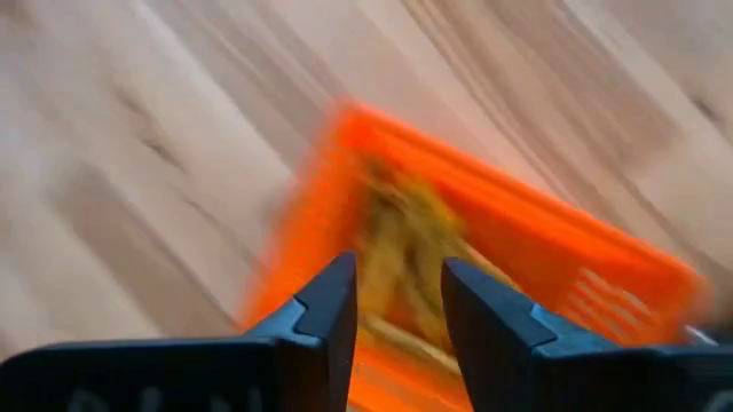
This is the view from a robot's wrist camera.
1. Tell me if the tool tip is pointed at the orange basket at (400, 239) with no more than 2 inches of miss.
Yep
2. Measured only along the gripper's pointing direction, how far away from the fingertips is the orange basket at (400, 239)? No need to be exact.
3 inches
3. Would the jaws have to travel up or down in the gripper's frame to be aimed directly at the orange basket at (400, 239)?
Down
